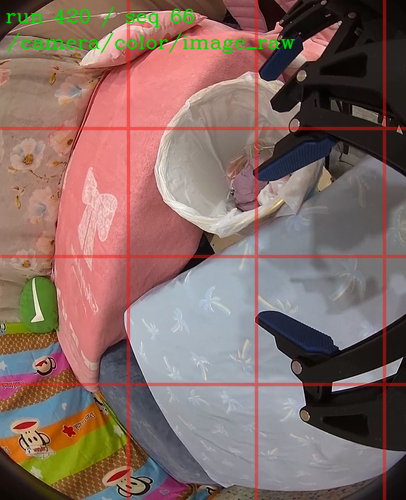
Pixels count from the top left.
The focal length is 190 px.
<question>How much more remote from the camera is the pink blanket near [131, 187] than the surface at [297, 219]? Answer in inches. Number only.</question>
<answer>5.3</answer>
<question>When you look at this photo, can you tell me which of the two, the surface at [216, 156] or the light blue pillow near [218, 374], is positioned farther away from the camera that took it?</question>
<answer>surface at [216, 156]</answer>
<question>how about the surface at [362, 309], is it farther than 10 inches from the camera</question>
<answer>No</answer>
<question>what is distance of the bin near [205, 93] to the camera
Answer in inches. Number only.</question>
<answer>9.7</answer>
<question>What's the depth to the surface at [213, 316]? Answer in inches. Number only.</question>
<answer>10.3</answer>
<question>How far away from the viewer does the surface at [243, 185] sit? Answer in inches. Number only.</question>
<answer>15.6</answer>
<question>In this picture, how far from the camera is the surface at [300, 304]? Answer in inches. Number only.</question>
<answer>7.5</answer>
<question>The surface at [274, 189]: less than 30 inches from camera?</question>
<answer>Yes</answer>
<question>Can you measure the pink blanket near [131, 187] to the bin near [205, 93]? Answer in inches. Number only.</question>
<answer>8.5</answer>
